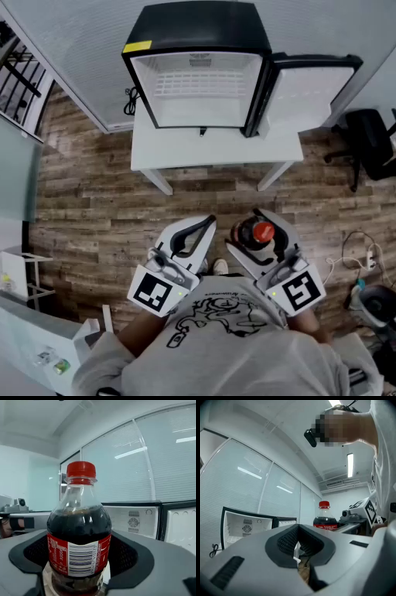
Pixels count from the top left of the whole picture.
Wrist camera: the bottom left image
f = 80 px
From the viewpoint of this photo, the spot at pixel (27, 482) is 1.32 m away.
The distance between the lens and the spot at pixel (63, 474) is 1.97 m.
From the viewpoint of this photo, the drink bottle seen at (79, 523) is 0.07 m away.
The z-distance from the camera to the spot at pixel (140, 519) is 0.64 m.
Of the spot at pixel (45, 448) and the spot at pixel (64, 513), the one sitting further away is the spot at pixel (45, 448).
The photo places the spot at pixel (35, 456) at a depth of 1.43 m.
